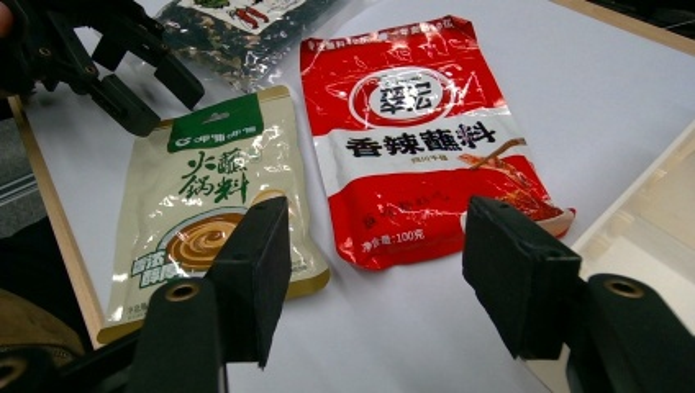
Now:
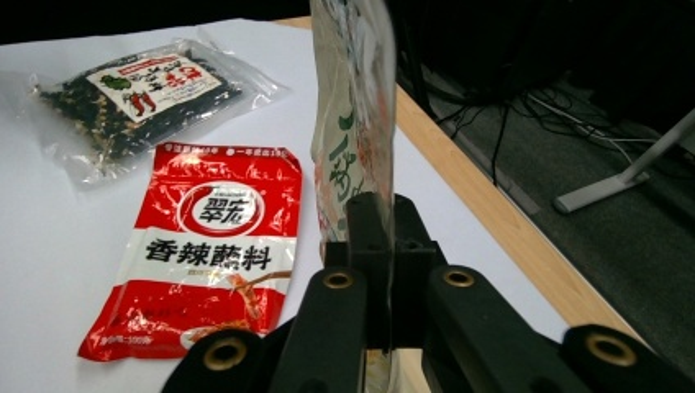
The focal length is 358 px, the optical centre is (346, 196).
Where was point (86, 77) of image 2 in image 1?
[177, 4]
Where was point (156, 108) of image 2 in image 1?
[269, 19]
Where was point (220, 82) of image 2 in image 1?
out of view
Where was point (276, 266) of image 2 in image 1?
[507, 134]
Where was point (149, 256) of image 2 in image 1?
[356, 154]
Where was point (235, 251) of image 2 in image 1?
[444, 134]
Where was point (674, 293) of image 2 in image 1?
out of view
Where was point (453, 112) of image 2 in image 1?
hidden
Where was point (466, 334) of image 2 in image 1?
on the gripper
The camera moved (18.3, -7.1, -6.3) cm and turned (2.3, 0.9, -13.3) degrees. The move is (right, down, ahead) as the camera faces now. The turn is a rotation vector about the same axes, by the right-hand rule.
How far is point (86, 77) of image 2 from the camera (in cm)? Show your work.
In image 1: (177, 4)
Lens distortion: small
Corrected for the turn = (177, 4) rotated by (-2.3, -0.9, 13.3) degrees = (220, -13)
Disparity in x = 220 − 86 = 134 px
Pixels from centre = 220 − 346 = -126 px
Depth = (focal length × move right − pixels from centre × move ahead) ÷ disparity = (358 × 18.3 − (-126) × (-6.3)) ÷ 134 = (6551.4 − 793.8) ÷ 134 = 5757.6 ÷ 134 = 43.0 cm
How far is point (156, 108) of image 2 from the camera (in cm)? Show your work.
In image 1: (269, 19)
Lens distortion: small
Corrected for the turn = (269, 19) rotated by (-2.3, -0.9, 13.3) degrees = (305, 23)
Disparity in x = 305 − 156 = 149 px
Pixels from centre = 305 − 346 = -41 px
Depth = (focal length × move right − pixels from centre × move ahead) ÷ disparity = (358 × 18.3 − (-41) × (-6.3)) ÷ 149 = (6551.4 − 258.3) ÷ 149 = 6293.1 ÷ 149 = 42.2 cm
